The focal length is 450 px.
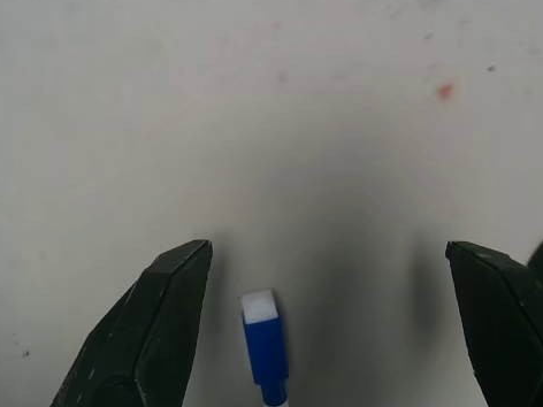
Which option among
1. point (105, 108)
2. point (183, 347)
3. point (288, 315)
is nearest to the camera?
point (183, 347)

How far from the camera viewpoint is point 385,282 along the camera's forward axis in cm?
17.4

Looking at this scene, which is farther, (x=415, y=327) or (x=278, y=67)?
(x=415, y=327)

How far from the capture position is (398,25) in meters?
0.15

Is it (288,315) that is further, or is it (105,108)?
(288,315)

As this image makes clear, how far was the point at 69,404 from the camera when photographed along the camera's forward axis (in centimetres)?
6.9

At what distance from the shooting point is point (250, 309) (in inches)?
6.32

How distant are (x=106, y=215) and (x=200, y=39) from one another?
65 millimetres

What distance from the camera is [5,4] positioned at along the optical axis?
13.5 centimetres

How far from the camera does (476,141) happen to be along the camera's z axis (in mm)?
168

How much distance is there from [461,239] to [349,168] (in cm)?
5.6

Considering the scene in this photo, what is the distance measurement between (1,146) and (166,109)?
52 mm

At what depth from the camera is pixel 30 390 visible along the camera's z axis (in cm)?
16.0

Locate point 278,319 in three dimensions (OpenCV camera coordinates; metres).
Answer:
(0.003, 0.041, 0.159)

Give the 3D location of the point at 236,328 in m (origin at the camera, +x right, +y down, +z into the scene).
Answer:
(-0.013, 0.047, 0.168)

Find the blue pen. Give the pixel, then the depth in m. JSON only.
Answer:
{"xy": [262, 350], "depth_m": 0.158}

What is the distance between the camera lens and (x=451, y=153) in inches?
6.60

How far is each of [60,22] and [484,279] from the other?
0.452ft
